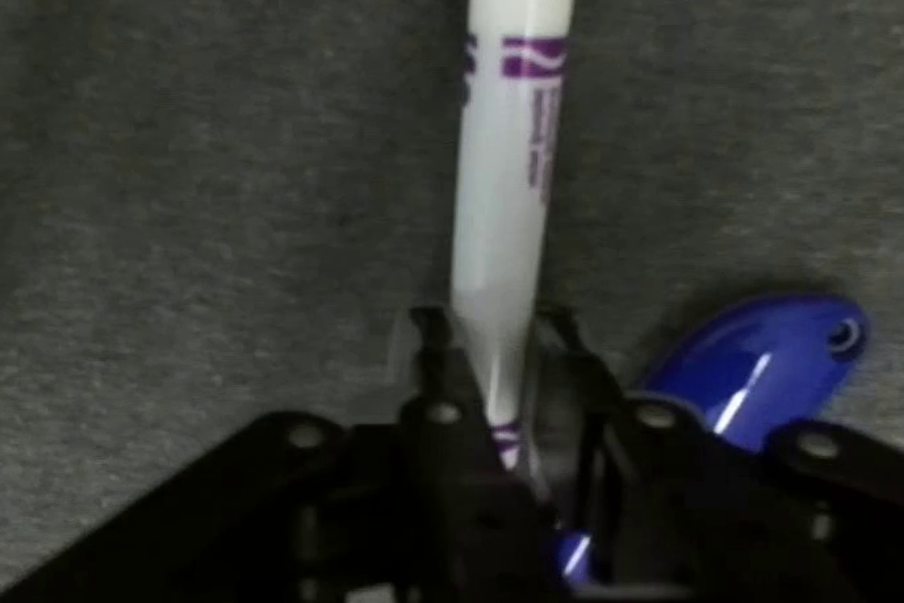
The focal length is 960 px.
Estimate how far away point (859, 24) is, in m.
0.167
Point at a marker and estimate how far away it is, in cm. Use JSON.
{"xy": [507, 159], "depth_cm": 15.3}
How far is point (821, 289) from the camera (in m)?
0.184
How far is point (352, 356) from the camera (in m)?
0.190
